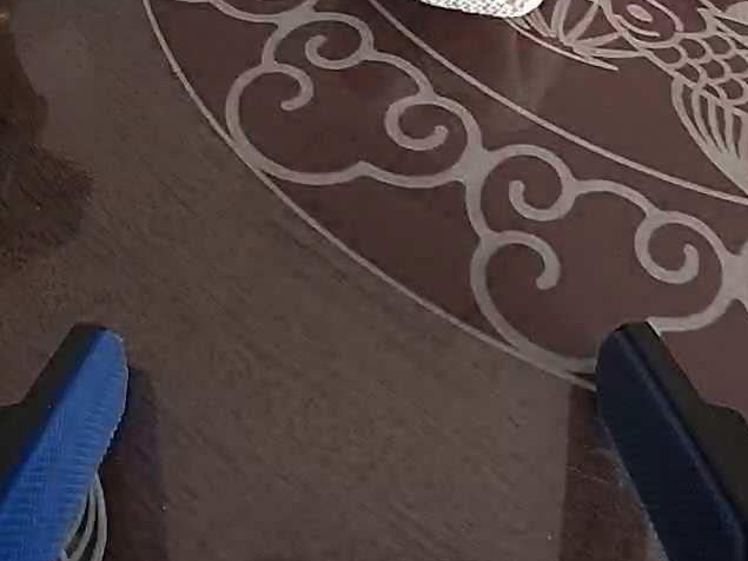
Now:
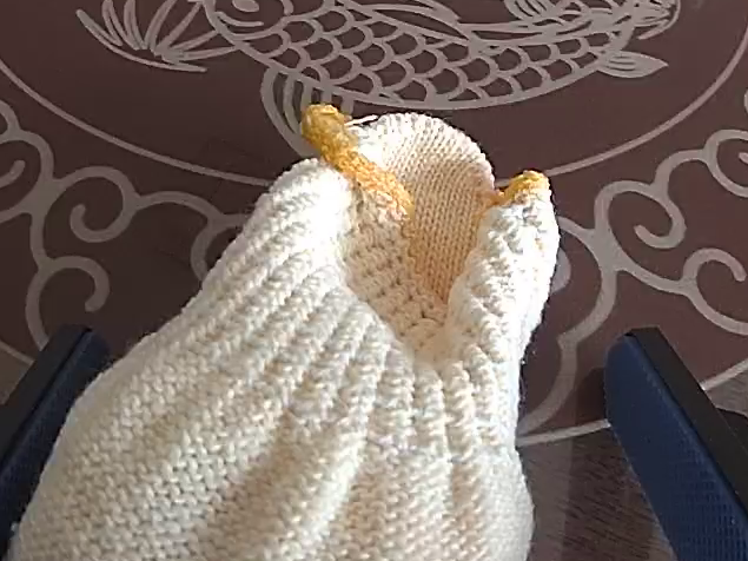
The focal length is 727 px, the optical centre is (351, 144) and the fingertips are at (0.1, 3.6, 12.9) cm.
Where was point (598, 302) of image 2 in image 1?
out of view
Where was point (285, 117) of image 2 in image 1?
[698, 128]
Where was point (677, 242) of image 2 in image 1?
out of view
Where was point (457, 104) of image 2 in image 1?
out of view
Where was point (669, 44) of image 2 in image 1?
out of view
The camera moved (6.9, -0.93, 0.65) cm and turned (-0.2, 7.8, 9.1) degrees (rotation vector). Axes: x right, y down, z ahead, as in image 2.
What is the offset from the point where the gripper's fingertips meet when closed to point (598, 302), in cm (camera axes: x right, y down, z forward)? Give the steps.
In image 1: out of view, so can't triangulate
Estimated depth ≈ 12.7 cm
Right of the camera ≈ 4.6 cm
Down from the camera ≈ 2.9 cm
Offset = (right, down, depth) − fingertips = (4.6, 2.9, 12.7) − (0.1, 3.6, 12.9) = (4.5, -0.7, -0.2) cm
Between the fingers? maybe
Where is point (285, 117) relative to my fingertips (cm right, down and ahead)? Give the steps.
In image 1: (698, 128)
Lens distortion: too large to triangulate
Estimated depth ≈ 15.3 cm
Right of the camera = (x − centre x) × depth / focal length = (285 − 351) × 15.3 / 727 = -1.4 cm
Down from the camera = (y − centre y) × depth / focal length = (117 − 144) × 15.3 / 727 = -0.6 cm
Offset = (right, down, depth) − fingertips = (-1.4, -0.6, 15.3) − (0.1, 3.6, 12.9) = (-1.5, -4.2, 2.4) cm
Between the fingers? no
